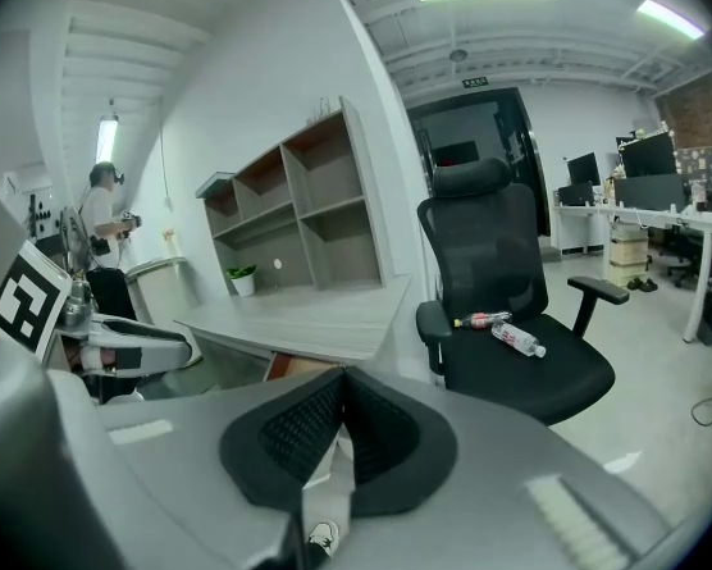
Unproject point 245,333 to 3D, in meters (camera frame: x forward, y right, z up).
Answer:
(0.447, -0.280, -0.127)

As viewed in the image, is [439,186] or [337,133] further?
[439,186]

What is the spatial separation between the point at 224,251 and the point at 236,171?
1.420ft

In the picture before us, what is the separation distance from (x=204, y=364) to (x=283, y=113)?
5.021 feet

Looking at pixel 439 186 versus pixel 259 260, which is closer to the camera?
pixel 439 186

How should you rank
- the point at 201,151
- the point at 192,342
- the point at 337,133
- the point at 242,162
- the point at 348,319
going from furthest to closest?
the point at 192,342 > the point at 201,151 > the point at 242,162 > the point at 337,133 > the point at 348,319

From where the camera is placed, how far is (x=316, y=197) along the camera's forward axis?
682mm

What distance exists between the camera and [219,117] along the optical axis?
71.6 cm

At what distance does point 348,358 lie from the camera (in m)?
0.297

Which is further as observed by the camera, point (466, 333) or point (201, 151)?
point (201, 151)

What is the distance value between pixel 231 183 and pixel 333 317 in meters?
0.798

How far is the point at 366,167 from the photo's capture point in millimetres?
523

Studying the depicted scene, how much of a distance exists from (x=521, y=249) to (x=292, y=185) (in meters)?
0.905

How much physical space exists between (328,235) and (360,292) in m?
0.281

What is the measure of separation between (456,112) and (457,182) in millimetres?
2992

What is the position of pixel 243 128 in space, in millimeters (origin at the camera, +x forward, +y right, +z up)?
(686, -541, 753)

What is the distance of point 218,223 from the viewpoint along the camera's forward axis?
0.876 m

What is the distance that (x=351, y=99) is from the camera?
50.0 cm

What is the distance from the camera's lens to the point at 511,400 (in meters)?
0.370

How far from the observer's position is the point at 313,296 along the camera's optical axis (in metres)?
0.651

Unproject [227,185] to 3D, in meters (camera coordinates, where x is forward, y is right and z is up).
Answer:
(0.727, -0.596, 0.458)

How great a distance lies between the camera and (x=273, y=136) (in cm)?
65.0

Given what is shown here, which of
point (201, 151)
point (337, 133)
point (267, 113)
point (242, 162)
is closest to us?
point (337, 133)
